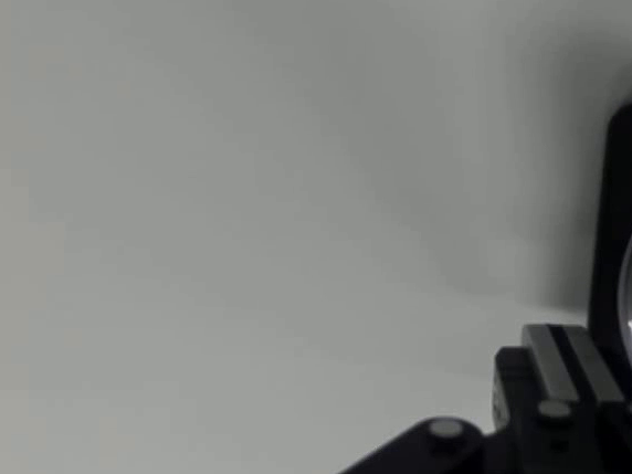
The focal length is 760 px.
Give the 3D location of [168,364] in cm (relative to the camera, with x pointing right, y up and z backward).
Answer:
(-3.7, -3.3, -20.0)

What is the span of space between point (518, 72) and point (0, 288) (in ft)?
0.475

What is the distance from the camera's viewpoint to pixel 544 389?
130mm

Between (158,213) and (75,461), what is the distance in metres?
0.069

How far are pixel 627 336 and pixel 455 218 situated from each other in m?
0.050

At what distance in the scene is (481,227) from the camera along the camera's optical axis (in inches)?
7.21

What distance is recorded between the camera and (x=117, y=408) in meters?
0.202

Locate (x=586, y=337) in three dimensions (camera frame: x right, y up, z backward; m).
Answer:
(0.057, -0.021, -0.153)

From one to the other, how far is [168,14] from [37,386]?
0.335ft

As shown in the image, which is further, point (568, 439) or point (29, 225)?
point (29, 225)

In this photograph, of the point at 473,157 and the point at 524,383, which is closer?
the point at 524,383

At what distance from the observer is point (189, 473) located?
0.197 metres

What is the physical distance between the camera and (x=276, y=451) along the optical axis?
0.192 meters

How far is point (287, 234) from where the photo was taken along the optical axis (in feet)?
0.636

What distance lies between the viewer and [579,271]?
180 millimetres

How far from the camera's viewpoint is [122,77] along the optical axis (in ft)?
0.665

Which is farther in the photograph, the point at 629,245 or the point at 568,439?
the point at 629,245

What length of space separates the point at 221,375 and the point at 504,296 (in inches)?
2.94

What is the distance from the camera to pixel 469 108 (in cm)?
18.5

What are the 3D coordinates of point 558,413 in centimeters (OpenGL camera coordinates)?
(3.8, -2.8, -11.5)

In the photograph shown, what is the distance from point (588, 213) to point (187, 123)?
103 mm
